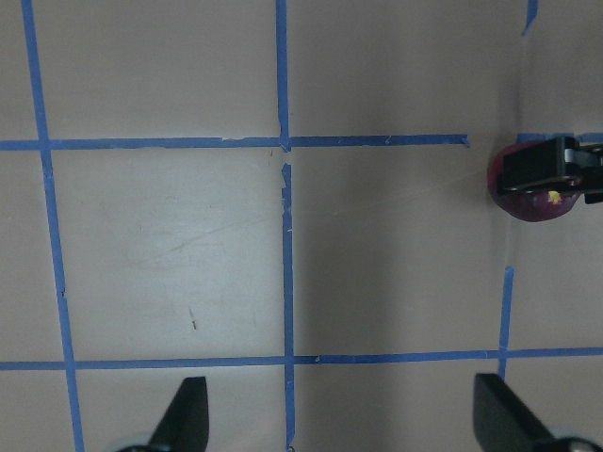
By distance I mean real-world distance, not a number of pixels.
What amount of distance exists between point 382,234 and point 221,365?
229 mm

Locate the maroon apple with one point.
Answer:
[532,200]

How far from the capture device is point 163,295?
46.5 cm

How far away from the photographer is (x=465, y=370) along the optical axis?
49.3 cm

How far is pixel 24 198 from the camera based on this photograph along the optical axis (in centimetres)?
44.0

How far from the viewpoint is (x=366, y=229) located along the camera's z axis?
18.01 inches

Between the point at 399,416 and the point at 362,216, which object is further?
the point at 399,416

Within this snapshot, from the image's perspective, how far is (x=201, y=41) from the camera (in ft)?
1.365

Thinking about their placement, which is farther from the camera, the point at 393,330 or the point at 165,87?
the point at 393,330

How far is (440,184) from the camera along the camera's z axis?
0.450 m

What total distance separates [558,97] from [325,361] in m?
0.367

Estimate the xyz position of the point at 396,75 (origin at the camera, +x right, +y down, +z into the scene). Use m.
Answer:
(0.089, -0.147, 0.427)

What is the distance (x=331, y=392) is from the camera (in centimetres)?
49.4

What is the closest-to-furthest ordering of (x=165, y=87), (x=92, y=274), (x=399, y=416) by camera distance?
(x=165, y=87), (x=92, y=274), (x=399, y=416)

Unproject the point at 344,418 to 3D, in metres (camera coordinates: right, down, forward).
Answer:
(0.044, 0.222, 0.501)

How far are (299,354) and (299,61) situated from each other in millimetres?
308

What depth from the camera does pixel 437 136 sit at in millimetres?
440

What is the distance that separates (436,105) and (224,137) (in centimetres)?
21.4
